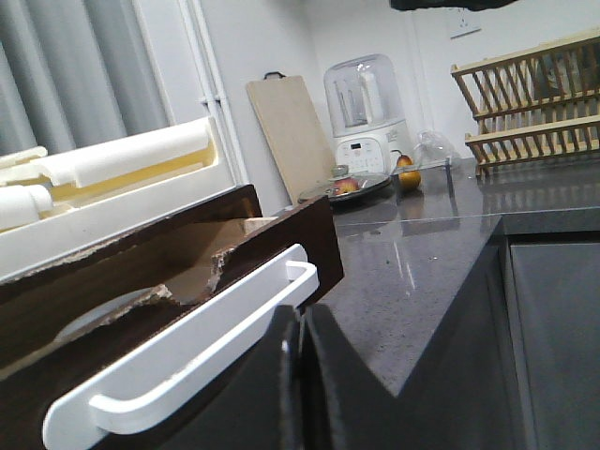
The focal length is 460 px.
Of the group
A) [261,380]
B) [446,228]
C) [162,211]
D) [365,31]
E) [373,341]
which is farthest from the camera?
[365,31]

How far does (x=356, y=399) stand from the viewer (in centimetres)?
7.3

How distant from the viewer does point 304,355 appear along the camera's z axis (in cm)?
9.8

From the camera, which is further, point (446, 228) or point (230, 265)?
point (446, 228)

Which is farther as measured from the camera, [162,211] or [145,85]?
[145,85]

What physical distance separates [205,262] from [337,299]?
22.5cm

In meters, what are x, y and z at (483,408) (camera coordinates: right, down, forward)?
(0.259, 0.287, 0.663)

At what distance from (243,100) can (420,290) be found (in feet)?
2.728

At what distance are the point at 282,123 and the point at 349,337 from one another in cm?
91.9

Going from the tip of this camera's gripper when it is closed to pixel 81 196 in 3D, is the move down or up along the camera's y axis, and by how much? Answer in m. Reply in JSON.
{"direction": "up", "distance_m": 0.040}

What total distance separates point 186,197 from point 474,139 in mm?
808

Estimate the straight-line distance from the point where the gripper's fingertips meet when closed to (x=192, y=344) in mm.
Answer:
167

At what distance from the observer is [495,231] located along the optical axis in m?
0.764

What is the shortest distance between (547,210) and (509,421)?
14.24 inches

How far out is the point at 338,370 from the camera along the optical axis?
81 mm

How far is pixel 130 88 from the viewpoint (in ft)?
3.297

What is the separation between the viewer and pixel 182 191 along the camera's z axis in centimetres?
39.4

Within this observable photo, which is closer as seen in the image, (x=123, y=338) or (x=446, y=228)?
(x=123, y=338)

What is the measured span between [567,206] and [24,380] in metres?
0.800

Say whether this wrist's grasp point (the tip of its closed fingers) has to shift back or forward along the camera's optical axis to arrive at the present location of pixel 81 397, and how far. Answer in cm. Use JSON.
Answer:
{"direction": "forward", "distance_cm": 9.8}

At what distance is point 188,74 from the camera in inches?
43.98

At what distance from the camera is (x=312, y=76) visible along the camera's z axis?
5.137 ft

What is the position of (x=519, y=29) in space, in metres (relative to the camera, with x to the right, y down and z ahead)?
(0.595, -0.480, 1.266)

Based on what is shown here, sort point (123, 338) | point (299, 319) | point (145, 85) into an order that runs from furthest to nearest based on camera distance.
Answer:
point (145, 85) → point (123, 338) → point (299, 319)

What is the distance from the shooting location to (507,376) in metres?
0.796

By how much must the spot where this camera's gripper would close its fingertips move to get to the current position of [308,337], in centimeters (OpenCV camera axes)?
(0.2, -0.6, -2.1)

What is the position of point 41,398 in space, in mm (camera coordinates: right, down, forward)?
(-115, 85, 207)
